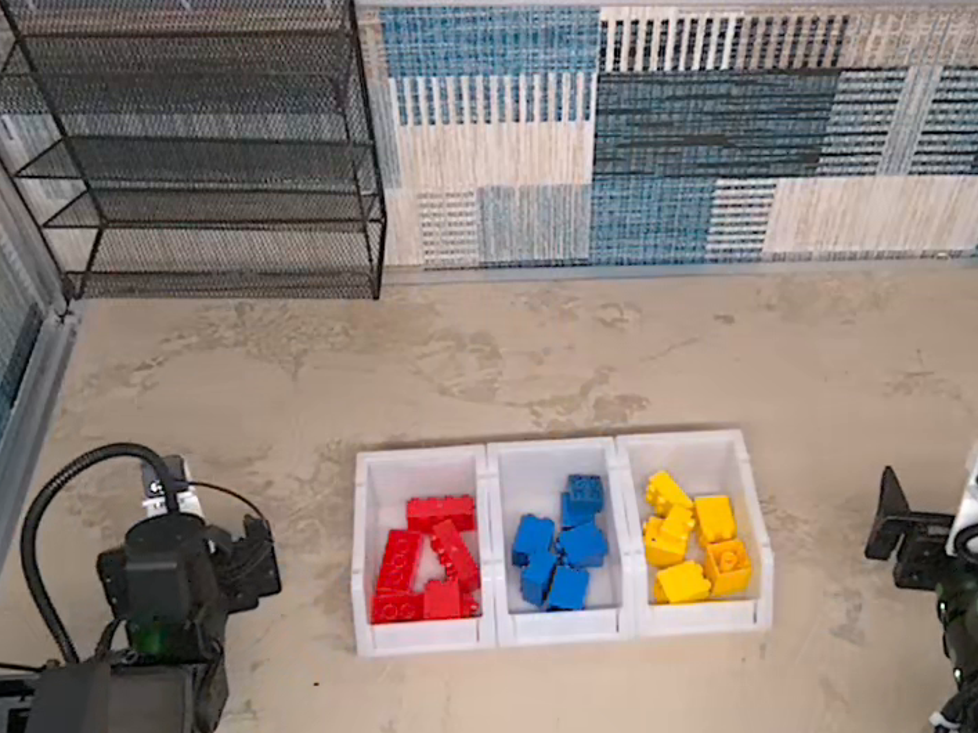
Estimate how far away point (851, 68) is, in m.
1.073
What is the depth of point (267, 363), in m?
1.156
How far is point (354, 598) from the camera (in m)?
0.894
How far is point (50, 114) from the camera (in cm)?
104.5
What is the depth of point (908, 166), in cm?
116.6
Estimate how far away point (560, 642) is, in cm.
91.8
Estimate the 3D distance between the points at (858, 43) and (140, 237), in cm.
80.9
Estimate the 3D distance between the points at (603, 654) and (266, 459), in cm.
39.8
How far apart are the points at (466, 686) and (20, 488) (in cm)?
51.5
